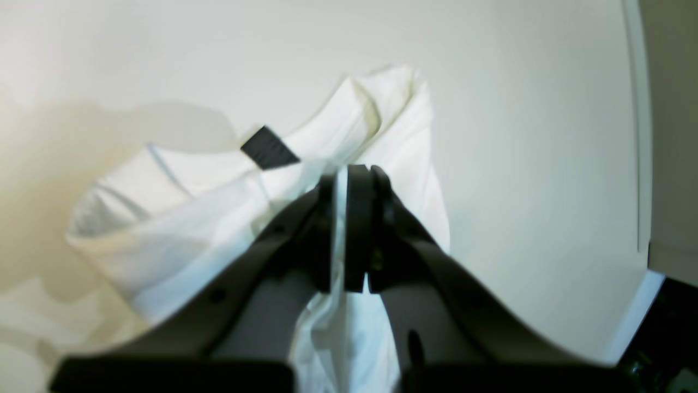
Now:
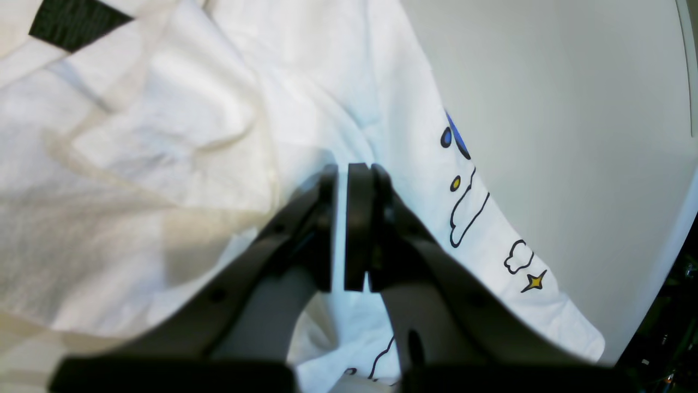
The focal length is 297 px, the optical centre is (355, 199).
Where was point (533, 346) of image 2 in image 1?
on the gripper
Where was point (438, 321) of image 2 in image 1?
on the gripper
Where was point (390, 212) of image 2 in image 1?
on the gripper
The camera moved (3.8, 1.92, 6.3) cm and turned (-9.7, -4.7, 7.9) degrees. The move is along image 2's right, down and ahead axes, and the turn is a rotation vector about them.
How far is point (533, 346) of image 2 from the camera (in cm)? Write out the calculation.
Same point in image 1: it moves with the camera, so can't triangulate
Depth by eye ≈ 5.3 cm
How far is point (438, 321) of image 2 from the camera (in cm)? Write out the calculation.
Same point in image 1: it moves with the camera, so can't triangulate
Depth by eye ≈ 6.6 cm
